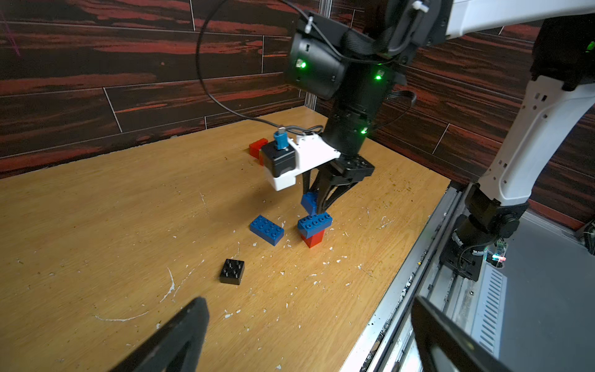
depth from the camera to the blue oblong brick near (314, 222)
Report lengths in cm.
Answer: Approximately 39.0 cm
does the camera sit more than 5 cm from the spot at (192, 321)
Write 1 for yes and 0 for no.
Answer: 1
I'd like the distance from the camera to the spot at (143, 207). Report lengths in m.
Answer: Approximately 0.427 m
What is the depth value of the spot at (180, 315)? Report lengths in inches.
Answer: Approximately 3.1 in
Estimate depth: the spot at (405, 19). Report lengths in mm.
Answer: Approximately 197 mm
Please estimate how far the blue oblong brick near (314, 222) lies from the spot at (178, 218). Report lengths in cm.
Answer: Approximately 27.6 cm
